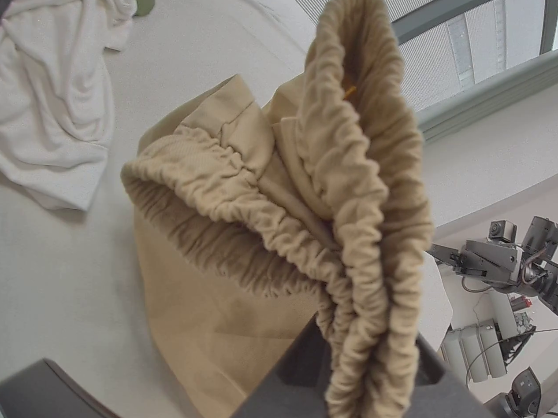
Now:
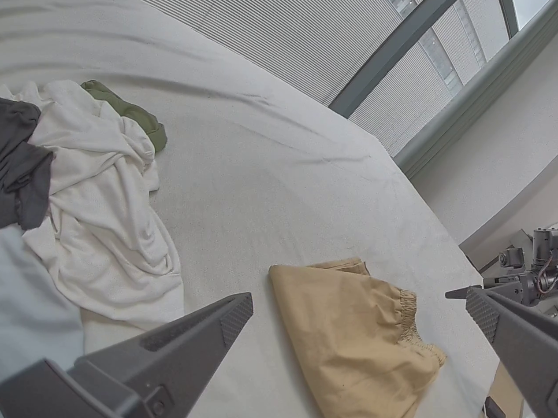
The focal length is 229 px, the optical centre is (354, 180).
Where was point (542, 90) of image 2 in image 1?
[548, 117]
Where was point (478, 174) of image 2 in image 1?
[459, 173]
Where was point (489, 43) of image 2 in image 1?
[516, 52]
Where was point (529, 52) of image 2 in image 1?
[552, 75]
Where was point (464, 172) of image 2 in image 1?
[447, 167]
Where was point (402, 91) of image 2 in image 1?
[415, 66]
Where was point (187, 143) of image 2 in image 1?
[174, 19]
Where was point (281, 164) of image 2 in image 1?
[271, 80]
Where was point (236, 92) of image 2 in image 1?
out of view
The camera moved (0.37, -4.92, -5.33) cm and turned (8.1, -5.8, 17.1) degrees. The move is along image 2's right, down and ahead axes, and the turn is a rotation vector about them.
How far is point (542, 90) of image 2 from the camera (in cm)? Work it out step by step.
Same point in image 1: (548, 117)
Lens distortion: too large to triangulate
Estimated depth ≈ 159.8 cm
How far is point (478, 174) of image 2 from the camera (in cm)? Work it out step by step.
Same point in image 1: (459, 173)
Lens distortion: too large to triangulate
Estimated depth ≈ 185.6 cm
